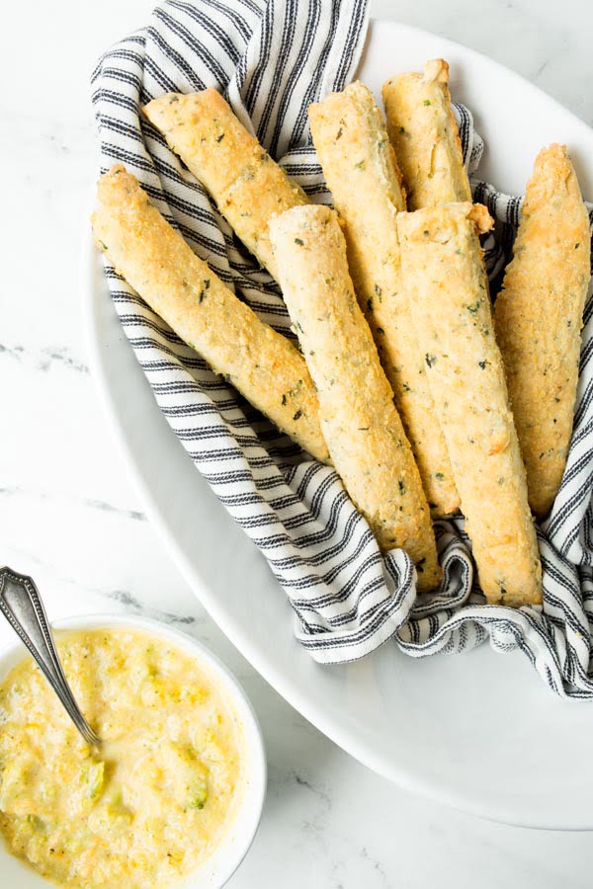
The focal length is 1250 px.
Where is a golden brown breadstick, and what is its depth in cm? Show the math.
Location: (381, 267)
Opposite edges: (339, 95), (443, 513)
Size in the image = √((443 - 339)² + (513 - 95)²) = 431 px
Actual size ≈ 17.5 cm
Distance from the camera = focal length · actual size / size in the image = 1250 · 17.5 / 431 = 50.8 cm
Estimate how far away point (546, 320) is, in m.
0.507
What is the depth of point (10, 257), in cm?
60.7
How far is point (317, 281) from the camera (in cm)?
49.2
